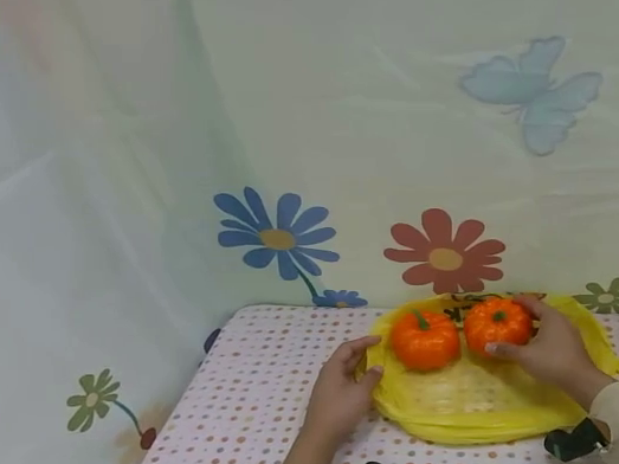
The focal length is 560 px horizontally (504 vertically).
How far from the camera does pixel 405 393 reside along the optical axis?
0.63 meters

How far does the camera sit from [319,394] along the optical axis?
23.04 inches

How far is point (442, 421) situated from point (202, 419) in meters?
0.29

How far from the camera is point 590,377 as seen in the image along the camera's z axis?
1.511ft

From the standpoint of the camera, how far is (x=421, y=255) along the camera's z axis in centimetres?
68.9

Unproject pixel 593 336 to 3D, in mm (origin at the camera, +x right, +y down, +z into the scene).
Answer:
(315, 127, 573)

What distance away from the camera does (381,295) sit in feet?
2.50

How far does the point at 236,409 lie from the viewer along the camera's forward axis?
68.6 cm

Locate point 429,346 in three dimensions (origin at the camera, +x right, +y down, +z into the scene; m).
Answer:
(0.135, 0.144, 0.626)

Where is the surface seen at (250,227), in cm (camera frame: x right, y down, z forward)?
(-6.8, -0.4, 73.2)

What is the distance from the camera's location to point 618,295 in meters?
0.64

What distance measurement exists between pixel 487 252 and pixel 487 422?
0.22 meters

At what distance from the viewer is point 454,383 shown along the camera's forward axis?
62.0 cm

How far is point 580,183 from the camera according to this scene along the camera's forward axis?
54.9cm
